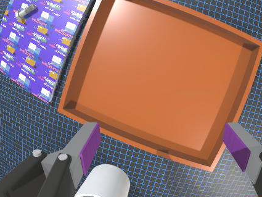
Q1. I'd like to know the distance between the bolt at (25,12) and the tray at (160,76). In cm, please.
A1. 23.7 cm

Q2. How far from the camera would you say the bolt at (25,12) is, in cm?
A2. 24.7 cm or so.

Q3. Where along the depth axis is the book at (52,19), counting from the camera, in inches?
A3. About 10.0 in.

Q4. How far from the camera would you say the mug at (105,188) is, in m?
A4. The camera is 0.224 m from the mug at (105,188).

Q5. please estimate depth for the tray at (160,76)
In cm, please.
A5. I'd estimate 24.9 cm.

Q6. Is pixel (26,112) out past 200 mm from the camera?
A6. yep

